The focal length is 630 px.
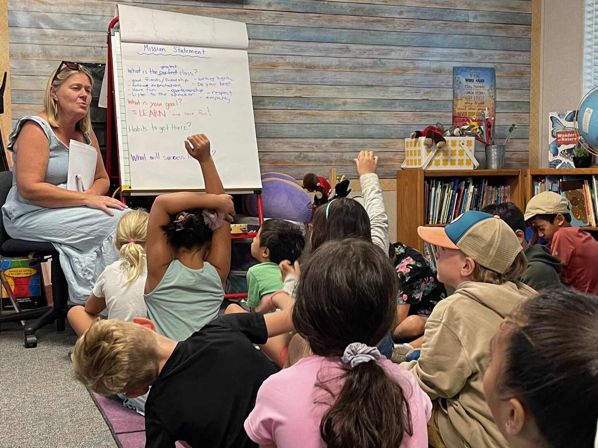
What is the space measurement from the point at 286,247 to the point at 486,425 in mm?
959

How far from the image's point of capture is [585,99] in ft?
12.6

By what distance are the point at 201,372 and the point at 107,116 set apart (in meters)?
2.56

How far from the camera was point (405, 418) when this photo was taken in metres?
1.06

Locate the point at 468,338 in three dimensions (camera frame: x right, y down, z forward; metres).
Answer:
(0.38, 0.26, 1.42)

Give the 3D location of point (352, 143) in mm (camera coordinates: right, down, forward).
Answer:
(366, -555, 4348)

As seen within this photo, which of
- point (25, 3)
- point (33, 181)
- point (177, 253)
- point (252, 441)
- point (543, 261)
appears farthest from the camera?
point (25, 3)

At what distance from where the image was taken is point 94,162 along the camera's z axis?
325 cm

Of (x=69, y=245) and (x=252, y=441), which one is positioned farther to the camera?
(x=69, y=245)

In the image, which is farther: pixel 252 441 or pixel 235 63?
pixel 235 63

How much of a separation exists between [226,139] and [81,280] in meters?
1.17

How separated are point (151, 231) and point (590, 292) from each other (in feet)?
6.63

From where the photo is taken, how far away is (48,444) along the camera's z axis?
1904mm

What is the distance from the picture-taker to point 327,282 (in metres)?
1.10

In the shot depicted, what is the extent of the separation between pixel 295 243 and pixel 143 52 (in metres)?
1.87

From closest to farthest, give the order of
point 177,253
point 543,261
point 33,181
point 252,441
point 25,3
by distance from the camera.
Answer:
point 252,441 → point 177,253 → point 543,261 → point 33,181 → point 25,3

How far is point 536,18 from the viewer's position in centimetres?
467

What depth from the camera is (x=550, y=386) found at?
726mm

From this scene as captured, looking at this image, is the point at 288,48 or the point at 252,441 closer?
the point at 252,441

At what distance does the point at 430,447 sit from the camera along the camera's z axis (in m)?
1.58

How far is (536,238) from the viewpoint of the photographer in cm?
328

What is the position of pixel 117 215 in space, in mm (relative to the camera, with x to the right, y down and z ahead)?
(-855, -40, 2984)

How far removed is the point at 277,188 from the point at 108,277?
1623 mm
